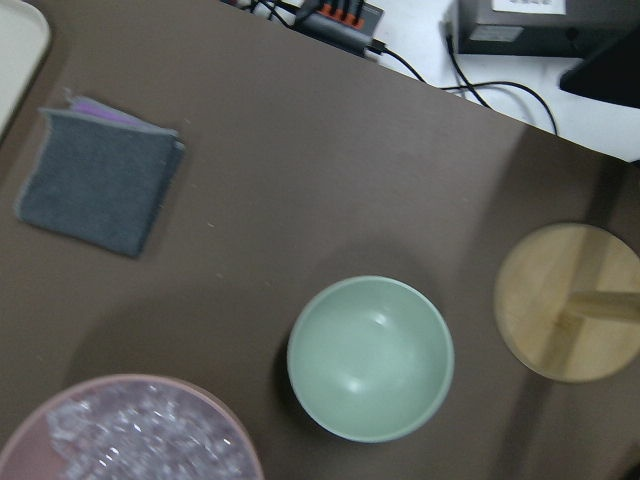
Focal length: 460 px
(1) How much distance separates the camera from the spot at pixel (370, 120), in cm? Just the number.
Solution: 45.7
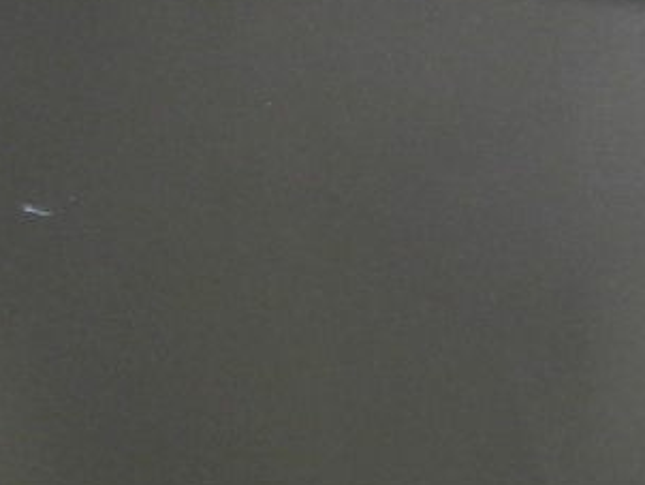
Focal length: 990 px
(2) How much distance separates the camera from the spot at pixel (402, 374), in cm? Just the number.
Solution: 26.0
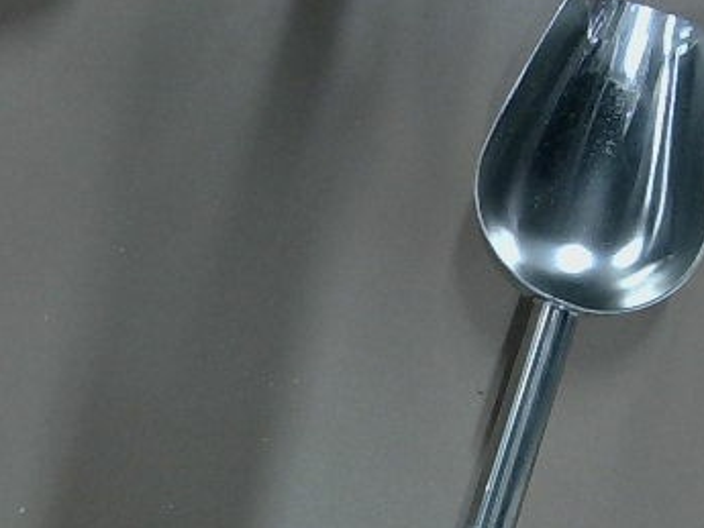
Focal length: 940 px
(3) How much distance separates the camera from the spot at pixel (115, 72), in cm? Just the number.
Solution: 41.9
